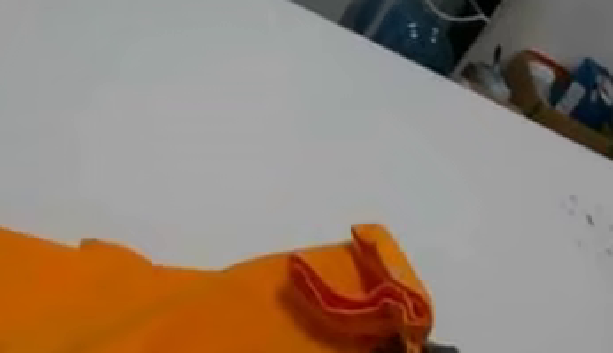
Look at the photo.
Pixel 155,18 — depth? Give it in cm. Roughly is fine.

48

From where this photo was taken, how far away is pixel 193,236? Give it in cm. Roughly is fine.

36

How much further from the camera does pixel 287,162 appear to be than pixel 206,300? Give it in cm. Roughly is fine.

14

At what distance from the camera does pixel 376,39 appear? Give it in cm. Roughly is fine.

182

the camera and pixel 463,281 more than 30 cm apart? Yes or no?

Yes.

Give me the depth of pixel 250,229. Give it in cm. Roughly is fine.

38

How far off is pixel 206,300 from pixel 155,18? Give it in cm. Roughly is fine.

26

